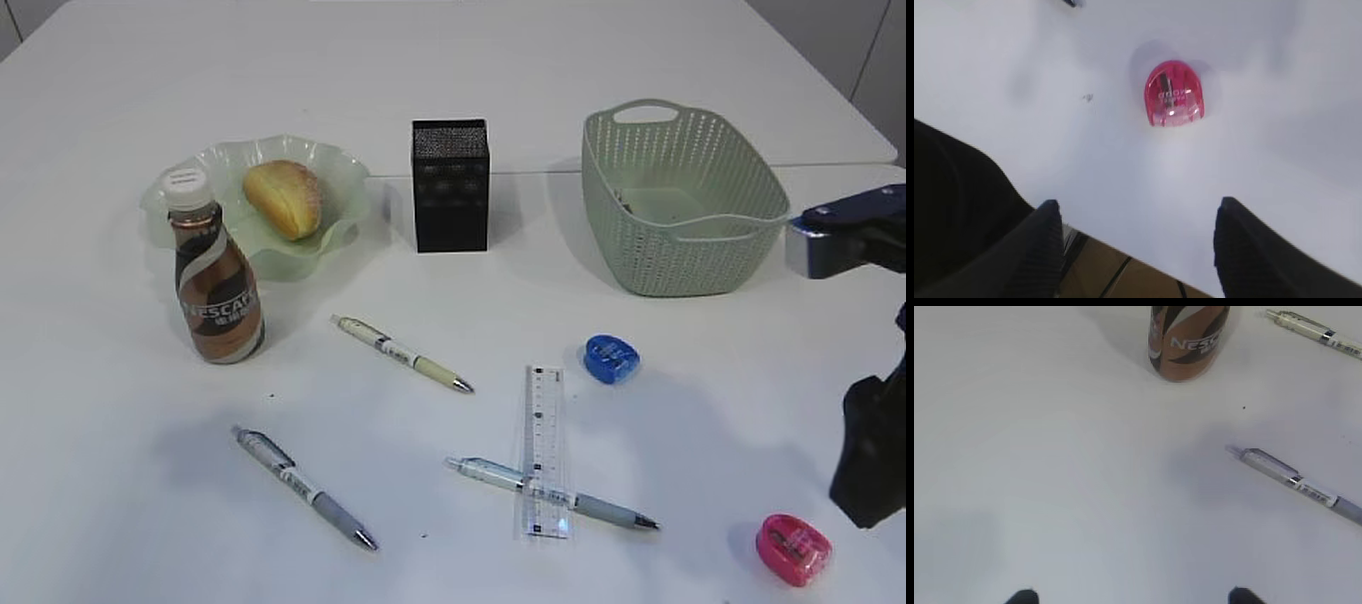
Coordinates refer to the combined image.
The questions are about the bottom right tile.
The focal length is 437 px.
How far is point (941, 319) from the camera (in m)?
0.40
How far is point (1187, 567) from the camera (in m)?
0.35
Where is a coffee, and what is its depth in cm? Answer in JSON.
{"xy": [1188, 340], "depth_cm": 32.0}
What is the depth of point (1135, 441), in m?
0.37
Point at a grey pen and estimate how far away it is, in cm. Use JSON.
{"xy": [1311, 492], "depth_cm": 36.1}
